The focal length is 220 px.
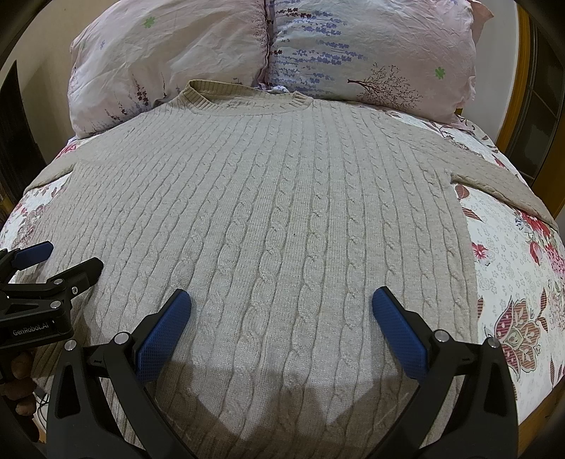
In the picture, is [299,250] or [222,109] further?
[222,109]

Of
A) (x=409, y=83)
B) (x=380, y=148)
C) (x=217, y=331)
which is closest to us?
(x=217, y=331)

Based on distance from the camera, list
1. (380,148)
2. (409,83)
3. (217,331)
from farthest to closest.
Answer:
(409,83)
(380,148)
(217,331)

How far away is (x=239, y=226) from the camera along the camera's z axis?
145 millimetres

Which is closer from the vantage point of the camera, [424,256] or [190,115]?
[424,256]

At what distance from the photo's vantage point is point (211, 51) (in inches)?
10.21

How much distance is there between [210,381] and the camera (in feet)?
0.281

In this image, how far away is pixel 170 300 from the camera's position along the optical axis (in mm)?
96

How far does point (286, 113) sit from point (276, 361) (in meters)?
0.290

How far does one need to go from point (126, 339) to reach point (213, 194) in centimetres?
12.5

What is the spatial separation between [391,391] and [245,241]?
0.405 feet

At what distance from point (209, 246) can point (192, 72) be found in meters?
0.344

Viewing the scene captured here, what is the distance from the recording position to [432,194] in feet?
0.542

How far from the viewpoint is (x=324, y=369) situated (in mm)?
91

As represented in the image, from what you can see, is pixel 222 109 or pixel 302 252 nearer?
pixel 302 252

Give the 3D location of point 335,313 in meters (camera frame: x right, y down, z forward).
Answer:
(0.029, 0.043, 0.110)

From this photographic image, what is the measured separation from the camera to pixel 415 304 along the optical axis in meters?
0.109

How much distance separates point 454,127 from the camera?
0.322 m

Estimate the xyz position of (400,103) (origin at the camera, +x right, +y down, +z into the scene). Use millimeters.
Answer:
(229, -250, 322)

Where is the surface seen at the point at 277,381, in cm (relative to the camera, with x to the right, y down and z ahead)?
(-0.2, 7.0, 8.8)

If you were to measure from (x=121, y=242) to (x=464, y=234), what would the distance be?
0.273m

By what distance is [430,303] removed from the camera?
10.8 cm

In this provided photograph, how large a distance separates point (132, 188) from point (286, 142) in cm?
16.2
